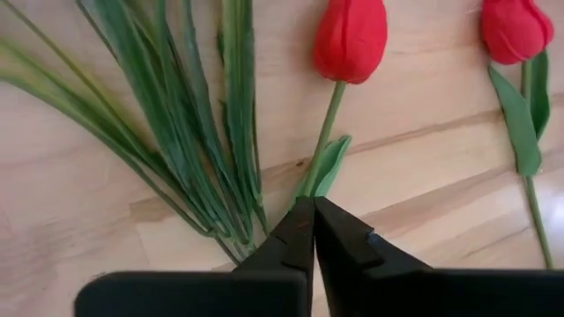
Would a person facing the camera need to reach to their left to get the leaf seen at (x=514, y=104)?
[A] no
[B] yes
B

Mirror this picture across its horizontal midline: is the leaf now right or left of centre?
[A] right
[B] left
A

